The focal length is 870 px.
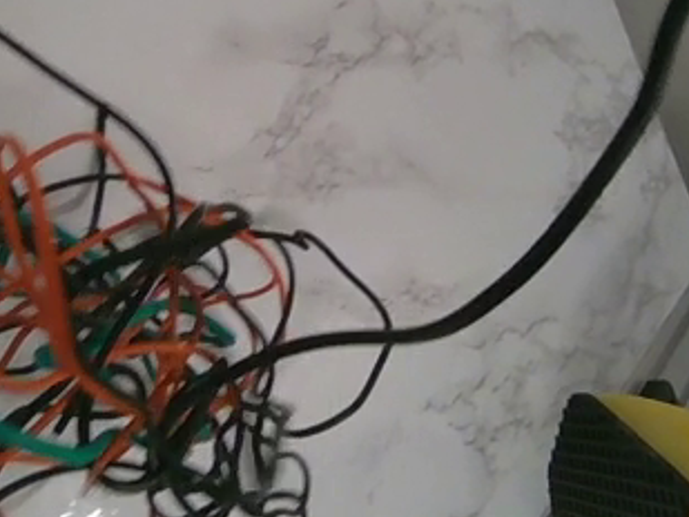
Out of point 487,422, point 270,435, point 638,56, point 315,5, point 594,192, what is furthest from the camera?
point 638,56

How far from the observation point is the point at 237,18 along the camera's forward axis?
324 millimetres

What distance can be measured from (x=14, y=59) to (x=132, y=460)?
126 mm

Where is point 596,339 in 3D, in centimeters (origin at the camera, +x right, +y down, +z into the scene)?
(13.2, 4.2, 49.6)

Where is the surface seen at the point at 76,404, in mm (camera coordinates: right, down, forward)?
(-76, 42, 244)

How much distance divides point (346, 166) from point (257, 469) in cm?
12.7

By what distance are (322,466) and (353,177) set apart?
0.115 meters

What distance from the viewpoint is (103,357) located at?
0.755 feet

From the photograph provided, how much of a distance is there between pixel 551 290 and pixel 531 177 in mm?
59

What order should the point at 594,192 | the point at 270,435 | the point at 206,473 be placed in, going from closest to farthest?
the point at 206,473 → the point at 270,435 → the point at 594,192

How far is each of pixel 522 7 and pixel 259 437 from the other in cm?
31.0

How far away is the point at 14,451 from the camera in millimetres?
227

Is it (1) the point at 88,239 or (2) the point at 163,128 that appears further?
(2) the point at 163,128

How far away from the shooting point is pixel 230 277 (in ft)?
0.993

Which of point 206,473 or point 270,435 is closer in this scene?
point 206,473

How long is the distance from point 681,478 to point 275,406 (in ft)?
0.783

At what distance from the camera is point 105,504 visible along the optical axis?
255mm

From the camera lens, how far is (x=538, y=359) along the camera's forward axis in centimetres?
44.7

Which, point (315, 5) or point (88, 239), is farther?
point (315, 5)

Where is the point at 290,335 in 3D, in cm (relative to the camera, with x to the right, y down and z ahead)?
(-2.0, 2.7, 32.1)

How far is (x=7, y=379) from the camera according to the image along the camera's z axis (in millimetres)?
229

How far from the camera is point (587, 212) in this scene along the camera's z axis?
489mm

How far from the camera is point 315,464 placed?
12.69 inches
